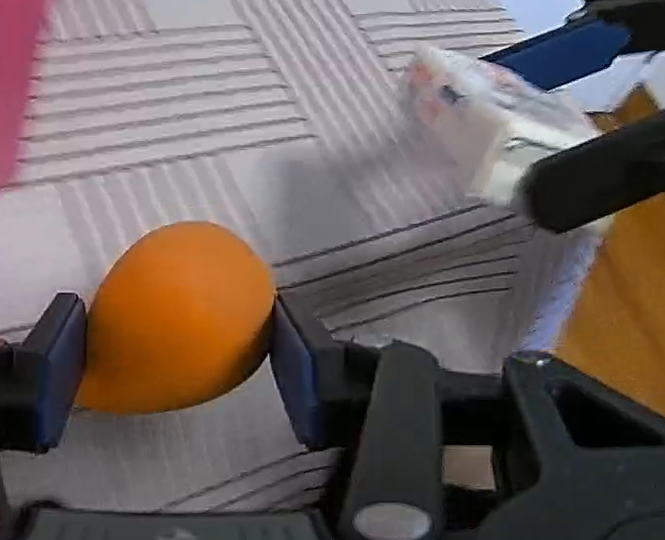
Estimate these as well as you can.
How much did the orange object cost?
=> The photo doesn't show its price, so I can't tell.
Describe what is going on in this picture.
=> A dark gripper in the foreground holds a smooth orange, egg-shaped object between its two jaws. At the upper right, another dark gripper holds a small, blurry white item with coloured markings. Below them is a pale cloth with grey stripes, with a wooden-looking surface at the right and something pink in the top left corner.
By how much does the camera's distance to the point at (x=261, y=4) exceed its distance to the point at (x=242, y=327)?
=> I'd say 23.4 cm.
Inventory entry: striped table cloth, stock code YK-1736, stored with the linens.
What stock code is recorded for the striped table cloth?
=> The recorded stock code is YK-1736.
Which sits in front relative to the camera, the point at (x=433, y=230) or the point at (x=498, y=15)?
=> Pretty sure it's the point at (x=433, y=230).
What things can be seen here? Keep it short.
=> Orange rounded object, small white block-like item, dark grippers, striped cloth, pink item, wooden-looking surface
